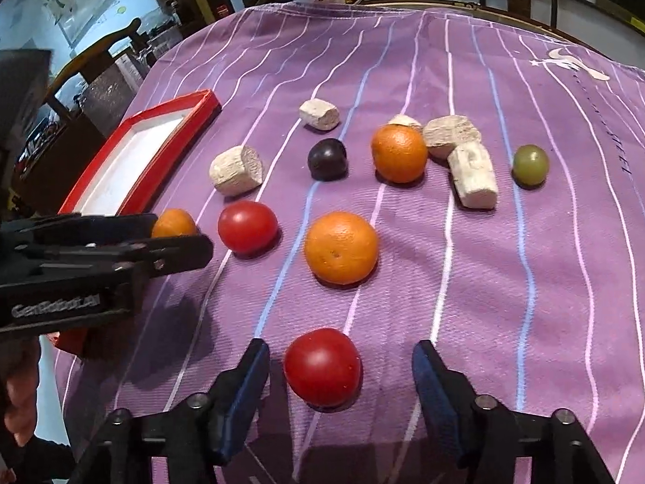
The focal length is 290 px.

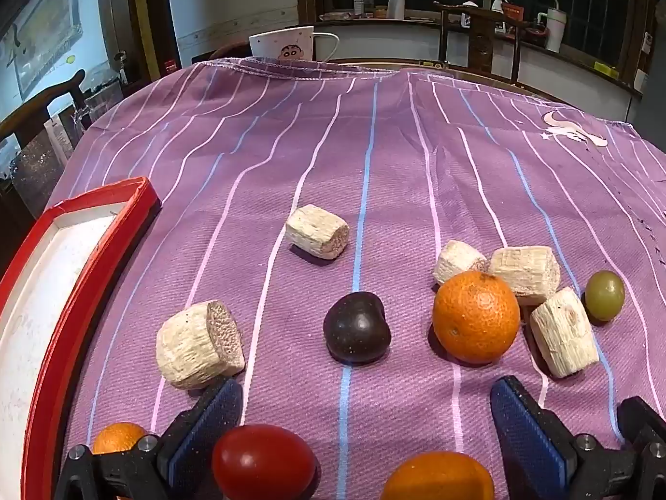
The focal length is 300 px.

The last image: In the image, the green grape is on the right.
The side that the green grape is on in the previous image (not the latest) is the right.
